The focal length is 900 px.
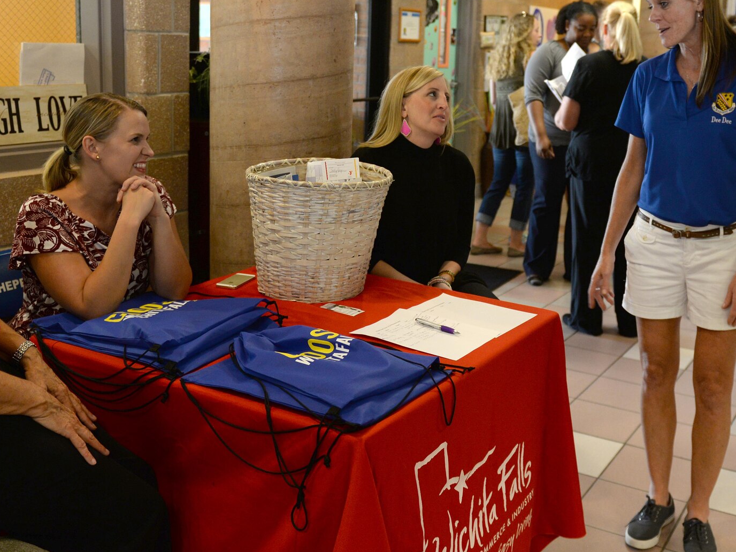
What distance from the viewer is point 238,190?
3022mm

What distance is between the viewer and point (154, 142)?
324cm

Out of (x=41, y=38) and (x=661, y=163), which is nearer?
(x=661, y=163)

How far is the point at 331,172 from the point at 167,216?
422mm

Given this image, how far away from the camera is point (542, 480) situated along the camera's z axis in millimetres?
2240

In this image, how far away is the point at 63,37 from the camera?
9.99 ft

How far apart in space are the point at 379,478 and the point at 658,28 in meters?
1.41

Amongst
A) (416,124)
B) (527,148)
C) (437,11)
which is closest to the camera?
(416,124)

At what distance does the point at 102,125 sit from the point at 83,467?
91cm

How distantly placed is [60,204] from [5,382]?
66 centimetres

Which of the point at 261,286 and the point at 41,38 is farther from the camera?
the point at 41,38

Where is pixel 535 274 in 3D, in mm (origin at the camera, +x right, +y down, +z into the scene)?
(1000, -12, 5451)

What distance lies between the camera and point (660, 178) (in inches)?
92.6

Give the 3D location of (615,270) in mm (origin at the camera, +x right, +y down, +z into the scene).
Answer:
(1201, -26, 4444)

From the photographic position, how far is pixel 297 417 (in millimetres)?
1487

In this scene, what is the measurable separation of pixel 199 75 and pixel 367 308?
2.02 metres

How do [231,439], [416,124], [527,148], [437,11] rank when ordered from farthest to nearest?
[437,11] → [527,148] → [416,124] → [231,439]

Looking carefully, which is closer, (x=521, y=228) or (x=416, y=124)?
(x=416, y=124)

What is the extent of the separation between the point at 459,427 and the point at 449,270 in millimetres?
958

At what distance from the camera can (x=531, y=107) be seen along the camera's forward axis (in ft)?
17.2

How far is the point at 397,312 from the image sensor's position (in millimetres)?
2055

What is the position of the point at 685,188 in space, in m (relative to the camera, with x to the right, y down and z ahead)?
(0.80, -0.22, 2.30)

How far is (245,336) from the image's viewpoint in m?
1.72
